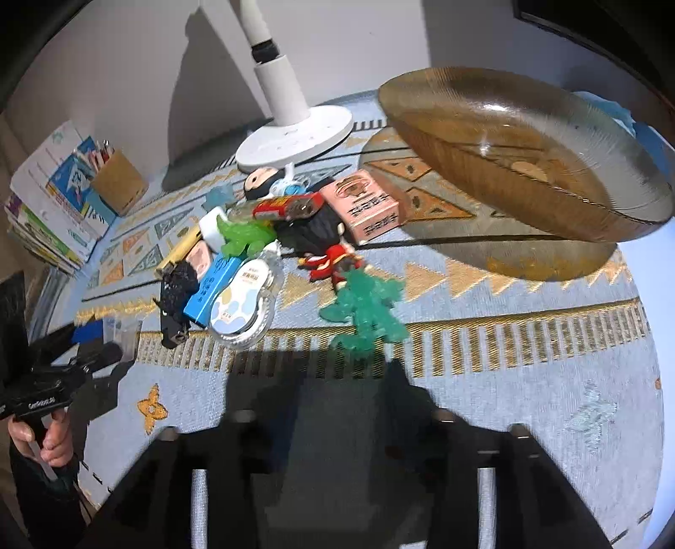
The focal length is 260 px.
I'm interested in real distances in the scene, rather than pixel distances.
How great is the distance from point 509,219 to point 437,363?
0.123 m

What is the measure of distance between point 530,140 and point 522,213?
7.82 inches

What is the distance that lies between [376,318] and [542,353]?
9.9 cm

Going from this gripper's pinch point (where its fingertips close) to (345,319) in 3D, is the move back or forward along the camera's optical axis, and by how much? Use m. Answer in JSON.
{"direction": "forward", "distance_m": 0.022}

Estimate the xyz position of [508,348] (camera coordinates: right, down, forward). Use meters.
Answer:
(0.091, 0.026, 0.118)

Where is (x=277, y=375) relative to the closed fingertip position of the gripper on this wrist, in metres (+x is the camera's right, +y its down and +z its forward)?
(-0.038, 0.008, 0.016)

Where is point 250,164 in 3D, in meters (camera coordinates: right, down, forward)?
(-0.101, -0.152, 0.254)

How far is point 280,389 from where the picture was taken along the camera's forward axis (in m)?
0.140

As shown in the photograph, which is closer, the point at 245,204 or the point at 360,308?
the point at 360,308

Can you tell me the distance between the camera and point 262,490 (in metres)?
0.112

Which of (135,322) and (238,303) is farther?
(135,322)

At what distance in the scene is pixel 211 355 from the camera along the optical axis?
0.163 meters

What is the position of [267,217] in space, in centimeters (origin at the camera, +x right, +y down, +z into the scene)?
(-4.8, -5.4, 16.2)

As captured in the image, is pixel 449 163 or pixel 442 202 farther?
pixel 442 202

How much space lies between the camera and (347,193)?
0.177m

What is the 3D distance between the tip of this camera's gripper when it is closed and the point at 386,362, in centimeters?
2.4

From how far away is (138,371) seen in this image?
17.4 centimetres

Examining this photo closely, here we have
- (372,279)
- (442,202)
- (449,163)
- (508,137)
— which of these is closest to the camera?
(449,163)

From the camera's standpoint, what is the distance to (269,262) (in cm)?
17.0

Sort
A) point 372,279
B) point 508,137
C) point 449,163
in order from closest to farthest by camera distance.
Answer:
point 449,163, point 372,279, point 508,137

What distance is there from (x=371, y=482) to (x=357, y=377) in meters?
0.057

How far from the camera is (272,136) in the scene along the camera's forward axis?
0.924 feet

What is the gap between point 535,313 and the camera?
0.398 ft

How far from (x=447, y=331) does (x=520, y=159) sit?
0.665 feet

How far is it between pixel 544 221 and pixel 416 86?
196 mm

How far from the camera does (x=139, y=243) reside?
0.288 metres

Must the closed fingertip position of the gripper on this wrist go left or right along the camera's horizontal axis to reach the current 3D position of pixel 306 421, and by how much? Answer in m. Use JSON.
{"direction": "left", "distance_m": 0.019}
